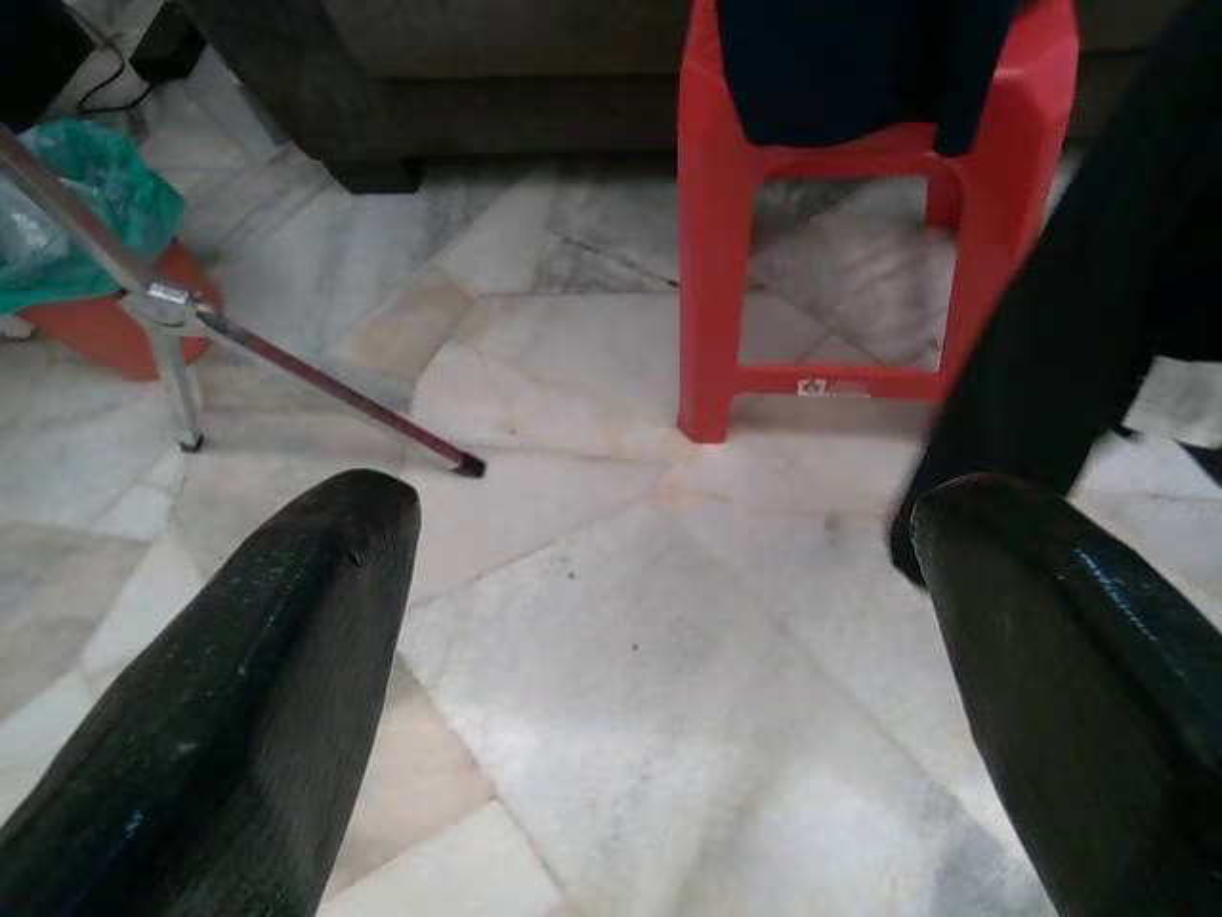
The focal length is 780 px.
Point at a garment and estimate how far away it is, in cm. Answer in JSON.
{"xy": [821, 71], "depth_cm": 47.2}
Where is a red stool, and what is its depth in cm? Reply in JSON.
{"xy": [986, 191], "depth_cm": 56.5}
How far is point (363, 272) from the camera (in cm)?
111.4
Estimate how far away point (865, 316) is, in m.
0.927
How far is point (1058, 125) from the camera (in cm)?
51.0
